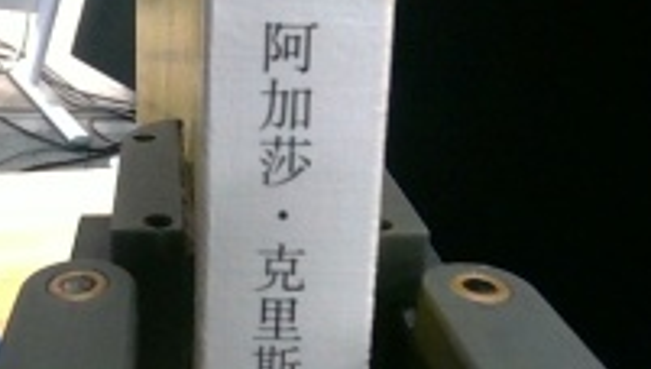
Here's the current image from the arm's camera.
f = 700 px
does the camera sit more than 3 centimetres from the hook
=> I don't see any hook in this image.
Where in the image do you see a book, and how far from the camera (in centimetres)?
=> column 296, row 192, 7 centimetres
